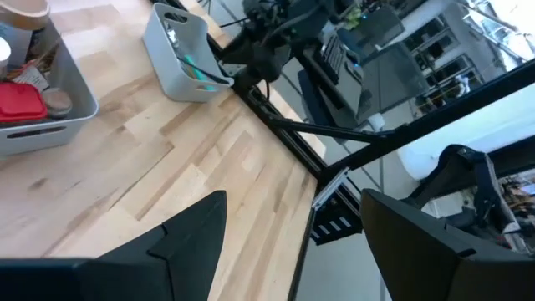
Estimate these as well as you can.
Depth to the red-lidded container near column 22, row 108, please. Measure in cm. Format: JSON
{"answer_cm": 29.5}
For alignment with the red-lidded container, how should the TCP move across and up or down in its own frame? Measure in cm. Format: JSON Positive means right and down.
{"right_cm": -28.3, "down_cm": -0.1}
